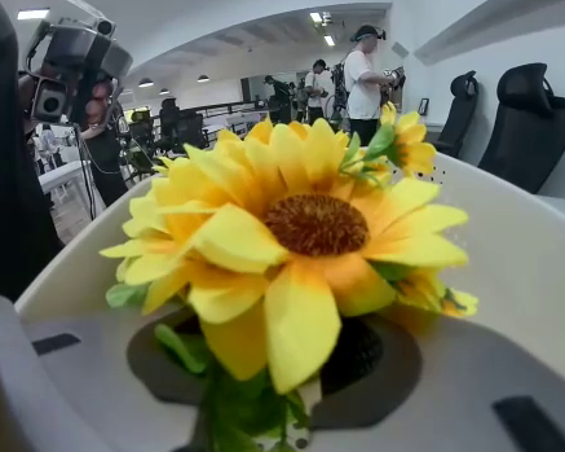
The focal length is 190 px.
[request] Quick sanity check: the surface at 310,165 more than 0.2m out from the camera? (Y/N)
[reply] N
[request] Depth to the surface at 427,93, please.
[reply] Around 1.50m
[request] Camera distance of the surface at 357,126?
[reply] Around 1.71m
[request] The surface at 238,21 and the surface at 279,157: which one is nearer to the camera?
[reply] The surface at 279,157
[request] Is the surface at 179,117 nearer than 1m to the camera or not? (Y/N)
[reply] N
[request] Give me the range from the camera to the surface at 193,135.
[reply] Around 2.92m
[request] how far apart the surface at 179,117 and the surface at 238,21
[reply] Around 1.79m
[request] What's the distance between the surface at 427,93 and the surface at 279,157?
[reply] Around 2.48m
